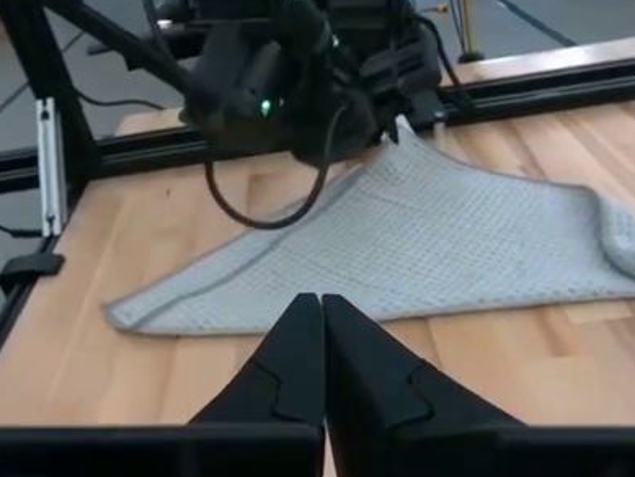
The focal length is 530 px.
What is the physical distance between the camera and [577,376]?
0.338 meters

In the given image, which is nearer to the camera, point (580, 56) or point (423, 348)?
point (423, 348)

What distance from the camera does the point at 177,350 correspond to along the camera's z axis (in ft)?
1.275

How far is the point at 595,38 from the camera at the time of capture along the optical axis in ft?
9.533

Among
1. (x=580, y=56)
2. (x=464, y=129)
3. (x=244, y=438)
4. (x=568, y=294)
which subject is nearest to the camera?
(x=244, y=438)

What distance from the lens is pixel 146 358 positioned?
15.13 inches

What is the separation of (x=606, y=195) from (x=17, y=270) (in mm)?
537

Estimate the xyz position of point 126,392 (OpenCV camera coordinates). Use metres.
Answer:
(-0.133, 0.107, 0.361)

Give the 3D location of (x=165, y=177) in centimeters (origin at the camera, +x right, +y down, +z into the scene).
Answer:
(-17.6, -7.1, 59.9)

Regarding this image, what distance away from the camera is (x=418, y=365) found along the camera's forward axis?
76 mm

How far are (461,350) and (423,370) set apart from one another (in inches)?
11.95

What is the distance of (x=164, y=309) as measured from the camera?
42.2 cm

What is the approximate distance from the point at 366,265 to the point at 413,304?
58 mm

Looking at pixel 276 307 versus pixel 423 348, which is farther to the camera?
pixel 276 307

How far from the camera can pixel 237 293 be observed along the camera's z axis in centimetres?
42.9

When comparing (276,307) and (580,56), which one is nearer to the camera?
(276,307)

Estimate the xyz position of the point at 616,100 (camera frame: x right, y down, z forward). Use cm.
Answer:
(33.5, -15.5, 61.3)

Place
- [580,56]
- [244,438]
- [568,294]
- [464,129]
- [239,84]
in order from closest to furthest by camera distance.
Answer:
1. [244,438]
2. [239,84]
3. [568,294]
4. [464,129]
5. [580,56]

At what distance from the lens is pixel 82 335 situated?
410 millimetres

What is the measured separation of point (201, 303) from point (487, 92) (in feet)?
1.415

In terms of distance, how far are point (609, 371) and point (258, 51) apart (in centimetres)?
30.4

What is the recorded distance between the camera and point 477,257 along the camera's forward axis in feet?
1.418

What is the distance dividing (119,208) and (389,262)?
11.87 inches
